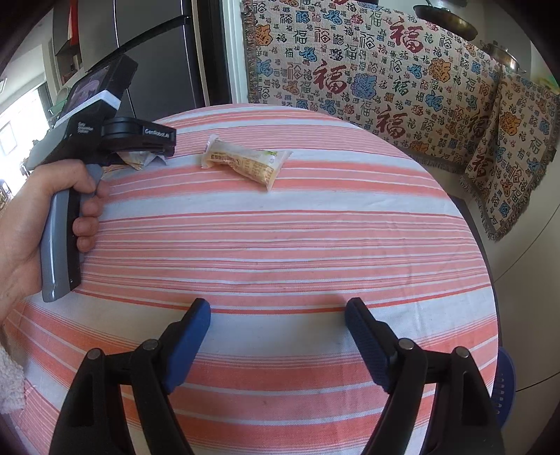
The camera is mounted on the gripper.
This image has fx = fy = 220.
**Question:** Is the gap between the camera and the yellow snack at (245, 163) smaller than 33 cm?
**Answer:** yes

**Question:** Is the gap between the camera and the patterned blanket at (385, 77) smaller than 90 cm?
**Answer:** yes

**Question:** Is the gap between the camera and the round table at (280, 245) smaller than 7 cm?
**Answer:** no

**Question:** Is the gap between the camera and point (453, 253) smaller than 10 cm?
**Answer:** no

